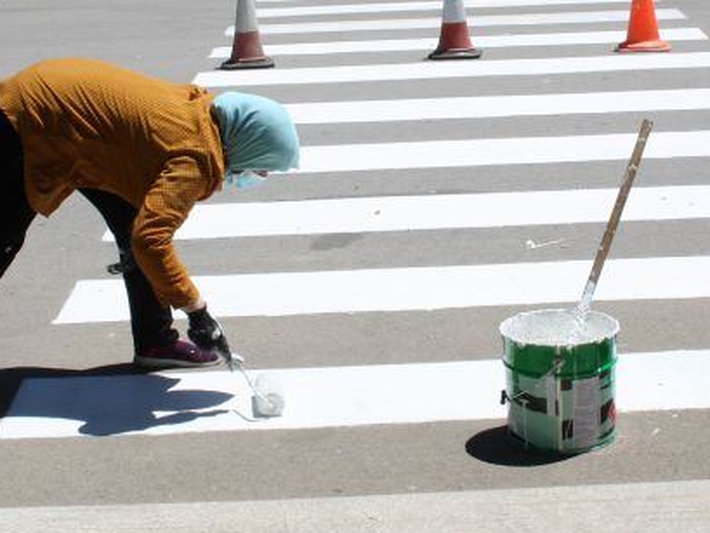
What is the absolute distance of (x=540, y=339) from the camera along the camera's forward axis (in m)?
6.15

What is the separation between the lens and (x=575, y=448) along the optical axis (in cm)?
622

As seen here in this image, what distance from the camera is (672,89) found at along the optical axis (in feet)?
37.9

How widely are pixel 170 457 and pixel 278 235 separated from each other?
8.62 ft

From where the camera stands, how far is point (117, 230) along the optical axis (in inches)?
268

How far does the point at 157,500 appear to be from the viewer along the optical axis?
19.7ft

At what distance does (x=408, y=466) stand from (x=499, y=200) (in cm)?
323

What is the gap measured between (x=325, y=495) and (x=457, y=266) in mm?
2409

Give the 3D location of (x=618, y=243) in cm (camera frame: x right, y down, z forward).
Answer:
(116, -10, 854)

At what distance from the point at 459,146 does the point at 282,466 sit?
14.3ft

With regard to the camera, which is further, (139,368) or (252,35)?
(252,35)

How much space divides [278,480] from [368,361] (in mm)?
1100

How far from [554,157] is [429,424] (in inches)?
147

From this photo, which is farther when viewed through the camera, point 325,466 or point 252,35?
point 252,35

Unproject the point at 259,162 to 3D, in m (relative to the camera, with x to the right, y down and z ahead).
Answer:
(-0.31, -0.34, 6.38)

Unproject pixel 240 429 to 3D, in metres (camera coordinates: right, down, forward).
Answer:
(-0.38, 0.55, 6.58)

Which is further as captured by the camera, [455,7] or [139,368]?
[455,7]

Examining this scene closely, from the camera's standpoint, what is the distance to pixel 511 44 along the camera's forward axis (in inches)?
524

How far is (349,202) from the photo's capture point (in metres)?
9.35

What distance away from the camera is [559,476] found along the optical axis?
240 inches

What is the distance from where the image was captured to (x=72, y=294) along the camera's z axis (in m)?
8.07
